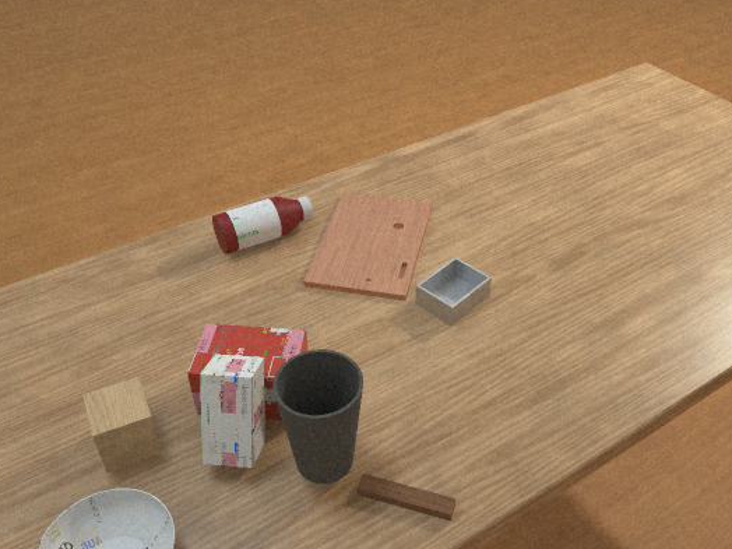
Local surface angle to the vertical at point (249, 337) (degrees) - 90°
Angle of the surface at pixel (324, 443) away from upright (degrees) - 6°
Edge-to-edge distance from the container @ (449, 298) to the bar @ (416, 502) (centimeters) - 22 cm
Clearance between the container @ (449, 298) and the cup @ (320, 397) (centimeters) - 19 cm
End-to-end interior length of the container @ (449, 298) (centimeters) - 7 cm
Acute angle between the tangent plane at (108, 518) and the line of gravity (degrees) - 48°
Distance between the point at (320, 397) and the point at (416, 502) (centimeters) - 13 cm
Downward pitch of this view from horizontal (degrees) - 41°
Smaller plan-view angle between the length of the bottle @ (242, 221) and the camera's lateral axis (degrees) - 28°
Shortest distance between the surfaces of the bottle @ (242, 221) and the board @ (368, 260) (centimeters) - 2 cm
